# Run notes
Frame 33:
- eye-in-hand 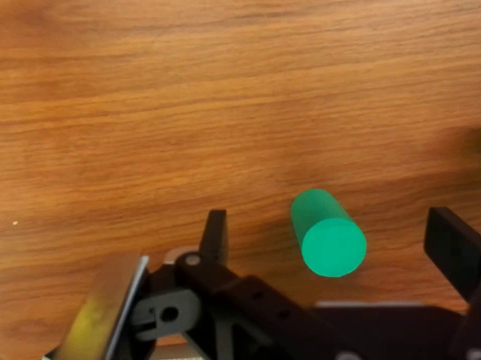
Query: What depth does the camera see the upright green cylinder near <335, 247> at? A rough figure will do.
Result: 0.17m
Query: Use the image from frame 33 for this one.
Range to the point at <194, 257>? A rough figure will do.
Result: 0.12m
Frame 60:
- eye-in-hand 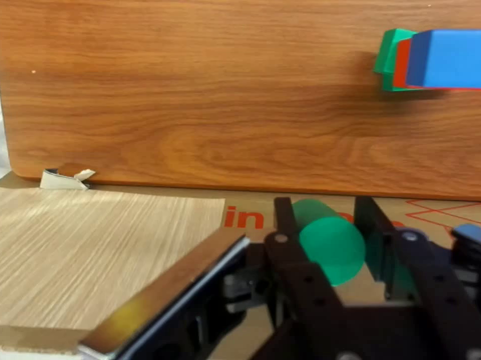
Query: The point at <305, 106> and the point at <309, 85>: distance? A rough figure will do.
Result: 0.02m
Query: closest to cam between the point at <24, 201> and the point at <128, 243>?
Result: The point at <128, 243>
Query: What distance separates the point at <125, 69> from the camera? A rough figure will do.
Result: 0.32m
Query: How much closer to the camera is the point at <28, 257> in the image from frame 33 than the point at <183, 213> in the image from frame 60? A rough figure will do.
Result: 0.08m
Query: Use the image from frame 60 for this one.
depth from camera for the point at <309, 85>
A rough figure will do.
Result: 0.30m
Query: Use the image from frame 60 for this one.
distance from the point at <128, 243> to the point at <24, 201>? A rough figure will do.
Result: 0.12m
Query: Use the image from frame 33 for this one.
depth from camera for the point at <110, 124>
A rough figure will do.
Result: 0.22m
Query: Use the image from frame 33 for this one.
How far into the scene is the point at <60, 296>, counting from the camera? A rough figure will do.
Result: 0.25m
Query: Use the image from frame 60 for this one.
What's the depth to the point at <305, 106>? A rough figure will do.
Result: 0.31m
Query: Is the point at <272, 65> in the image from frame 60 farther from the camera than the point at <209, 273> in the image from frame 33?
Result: Yes
